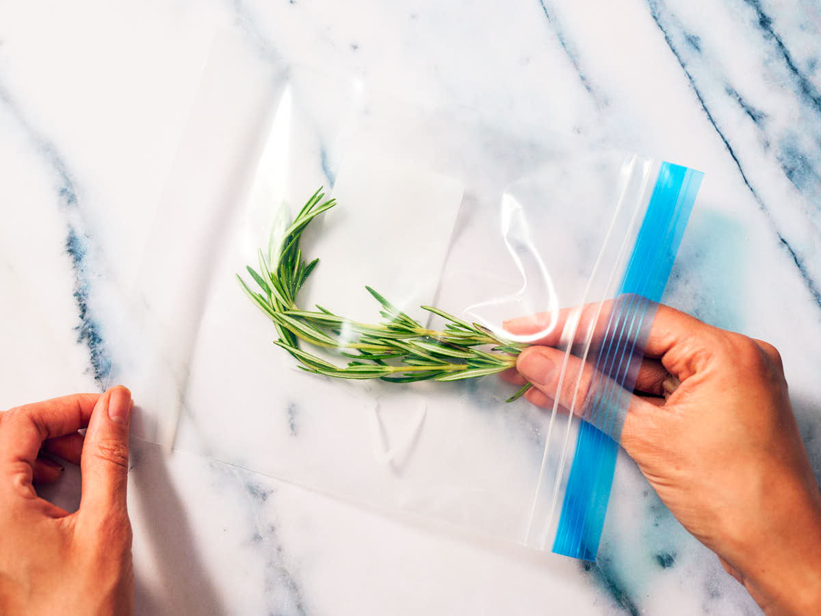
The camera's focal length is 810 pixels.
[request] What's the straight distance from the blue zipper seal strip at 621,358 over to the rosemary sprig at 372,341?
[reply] 101 millimetres
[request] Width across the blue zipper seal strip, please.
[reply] That'd be about 17 millimetres.
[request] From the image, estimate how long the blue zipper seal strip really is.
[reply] Around 166 millimetres long.
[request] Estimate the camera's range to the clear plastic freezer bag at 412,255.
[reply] Depth: 343 millimetres.
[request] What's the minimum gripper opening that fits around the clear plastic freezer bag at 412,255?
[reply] About 167 millimetres across.
